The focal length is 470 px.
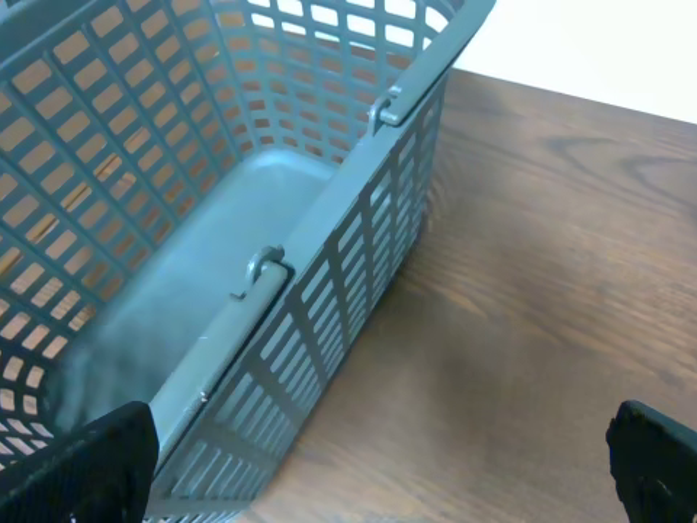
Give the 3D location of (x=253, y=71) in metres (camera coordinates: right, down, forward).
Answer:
(-0.093, -0.187, 0.472)

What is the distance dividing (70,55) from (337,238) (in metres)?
0.262

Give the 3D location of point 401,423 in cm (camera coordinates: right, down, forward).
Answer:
(4.8, 14.4, 41.7)

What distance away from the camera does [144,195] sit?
0.466m

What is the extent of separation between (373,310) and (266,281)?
11.82 inches

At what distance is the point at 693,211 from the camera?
0.488m

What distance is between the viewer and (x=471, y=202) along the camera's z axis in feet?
1.753

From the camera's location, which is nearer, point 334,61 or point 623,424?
point 623,424

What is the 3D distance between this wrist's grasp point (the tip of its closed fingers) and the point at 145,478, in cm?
4.7

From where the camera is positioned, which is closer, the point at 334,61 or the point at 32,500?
the point at 32,500

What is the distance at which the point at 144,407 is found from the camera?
0.097 meters

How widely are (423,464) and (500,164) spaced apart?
351mm

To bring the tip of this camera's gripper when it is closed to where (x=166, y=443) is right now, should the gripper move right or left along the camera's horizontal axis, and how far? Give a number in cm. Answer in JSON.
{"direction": "left", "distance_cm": 6.3}

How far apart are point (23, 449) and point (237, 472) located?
168 mm

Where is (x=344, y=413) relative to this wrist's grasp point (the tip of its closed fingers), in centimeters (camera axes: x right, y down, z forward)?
(-0.8, 10.4, 33.4)

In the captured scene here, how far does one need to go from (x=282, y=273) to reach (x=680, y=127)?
0.593 meters

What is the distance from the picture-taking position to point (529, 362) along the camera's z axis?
1.410 ft

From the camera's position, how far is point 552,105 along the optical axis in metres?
0.598

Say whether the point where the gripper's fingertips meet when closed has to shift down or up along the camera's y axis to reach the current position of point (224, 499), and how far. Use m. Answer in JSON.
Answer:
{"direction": "down", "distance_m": 0.115}

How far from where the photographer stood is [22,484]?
68 millimetres

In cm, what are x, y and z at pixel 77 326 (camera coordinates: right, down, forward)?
(-25.6, 6.1, 46.1)

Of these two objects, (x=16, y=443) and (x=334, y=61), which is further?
(x=334, y=61)

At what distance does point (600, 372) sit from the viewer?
16.36 inches

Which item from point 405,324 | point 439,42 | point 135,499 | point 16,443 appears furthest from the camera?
point 405,324

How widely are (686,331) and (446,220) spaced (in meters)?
0.259

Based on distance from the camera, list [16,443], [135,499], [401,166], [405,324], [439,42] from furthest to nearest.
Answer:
1. [405,324]
2. [16,443]
3. [401,166]
4. [439,42]
5. [135,499]

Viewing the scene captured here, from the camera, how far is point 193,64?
0.440 m
